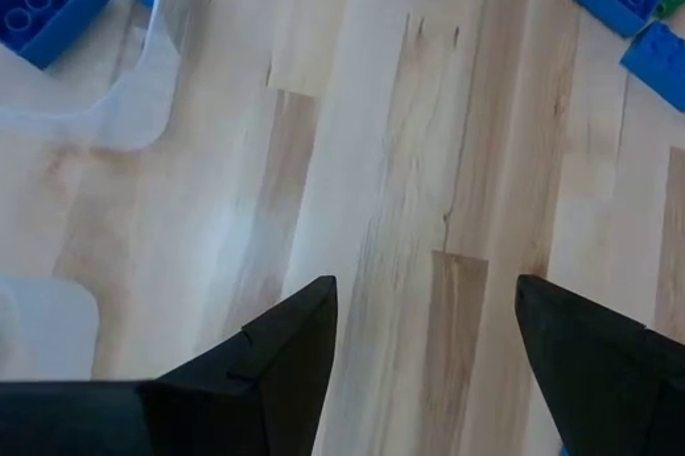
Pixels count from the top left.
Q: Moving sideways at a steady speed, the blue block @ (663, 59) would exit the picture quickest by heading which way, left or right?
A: right
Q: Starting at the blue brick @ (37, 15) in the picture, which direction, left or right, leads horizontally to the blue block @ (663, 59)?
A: right
